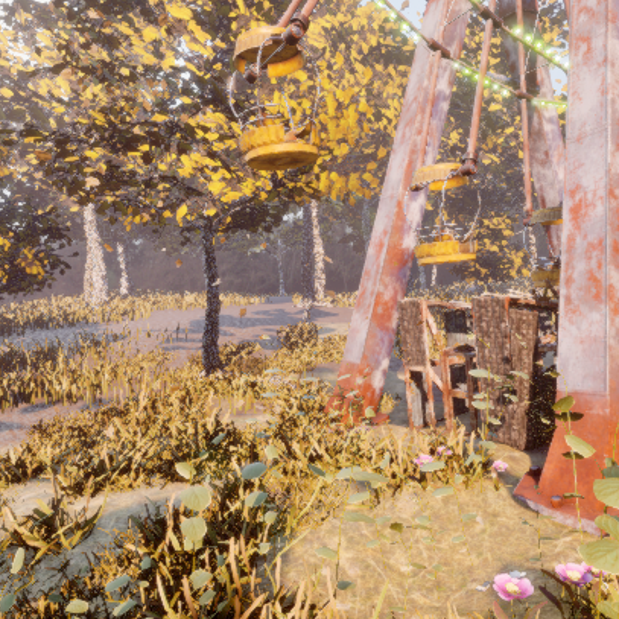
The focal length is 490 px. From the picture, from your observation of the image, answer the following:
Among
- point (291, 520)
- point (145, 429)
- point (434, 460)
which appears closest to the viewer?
point (291, 520)

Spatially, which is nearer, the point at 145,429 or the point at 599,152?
the point at 599,152

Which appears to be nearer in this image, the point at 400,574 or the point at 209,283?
the point at 400,574

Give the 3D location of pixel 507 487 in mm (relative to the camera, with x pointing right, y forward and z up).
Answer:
(4109, 9870, -3666)

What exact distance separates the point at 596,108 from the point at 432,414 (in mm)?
9093

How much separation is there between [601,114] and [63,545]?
46.8 feet

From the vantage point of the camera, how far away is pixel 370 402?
15994 mm

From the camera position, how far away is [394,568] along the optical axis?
833cm

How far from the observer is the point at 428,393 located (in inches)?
560

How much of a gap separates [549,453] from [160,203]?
14.0 metres

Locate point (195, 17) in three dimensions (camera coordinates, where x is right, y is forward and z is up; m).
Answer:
(-4.60, 19.96, 11.99)

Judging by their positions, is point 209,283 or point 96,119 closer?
point 96,119

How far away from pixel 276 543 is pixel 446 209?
4598 centimetres

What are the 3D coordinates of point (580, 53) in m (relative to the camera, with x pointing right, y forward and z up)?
(6.76, 11.26, 6.37)

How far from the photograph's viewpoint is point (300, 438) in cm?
1300

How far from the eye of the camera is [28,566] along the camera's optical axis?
9231 millimetres

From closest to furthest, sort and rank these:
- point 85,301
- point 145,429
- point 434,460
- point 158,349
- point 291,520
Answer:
point 291,520 < point 434,460 < point 145,429 < point 158,349 < point 85,301

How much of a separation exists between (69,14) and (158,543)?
782 inches

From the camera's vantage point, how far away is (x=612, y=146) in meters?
10.1

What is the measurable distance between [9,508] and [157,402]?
720 centimetres

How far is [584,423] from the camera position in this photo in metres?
9.29

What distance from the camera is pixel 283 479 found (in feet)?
36.9

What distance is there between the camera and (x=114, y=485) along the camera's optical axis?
1149 cm
